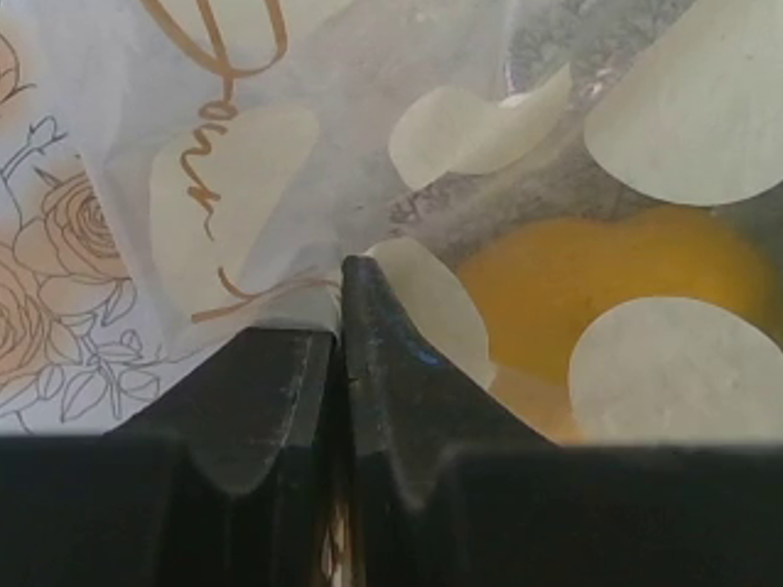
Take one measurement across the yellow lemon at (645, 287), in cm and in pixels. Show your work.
Actual size: about 4.1 cm
Edge pixels: (481, 314), (774, 266)
Apparent size = sqrt((774 - 481)^2 + (314 - 266)^2) = 297 px
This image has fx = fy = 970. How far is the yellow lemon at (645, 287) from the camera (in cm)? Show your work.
Depth = focal length * actual size / apparent size = 970 * 4.1 / 297 = 13.4 cm
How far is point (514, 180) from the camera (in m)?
0.147
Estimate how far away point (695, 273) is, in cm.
12.7
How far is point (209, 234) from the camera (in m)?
0.188
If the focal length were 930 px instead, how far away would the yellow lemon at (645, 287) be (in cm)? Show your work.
Depth = focal length * actual size / apparent size = 930 * 4.1 / 297 = 12.8 cm
